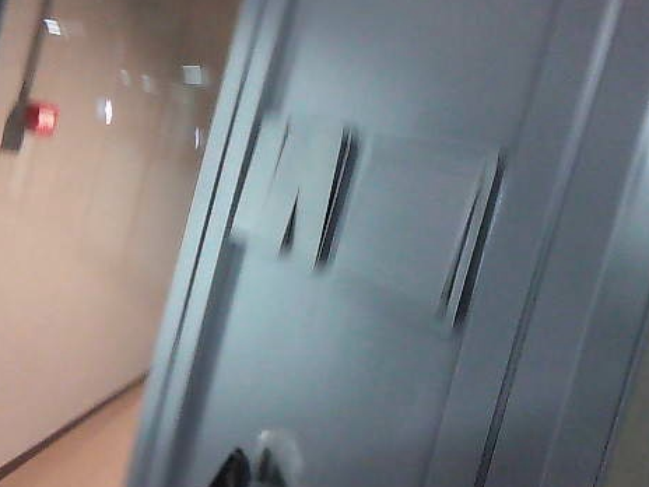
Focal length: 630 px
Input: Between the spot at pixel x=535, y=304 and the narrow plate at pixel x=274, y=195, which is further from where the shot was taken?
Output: the narrow plate at pixel x=274, y=195
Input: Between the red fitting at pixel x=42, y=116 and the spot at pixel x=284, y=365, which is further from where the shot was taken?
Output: the red fitting at pixel x=42, y=116
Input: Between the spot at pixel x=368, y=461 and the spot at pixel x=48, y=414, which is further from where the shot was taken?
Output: the spot at pixel x=48, y=414
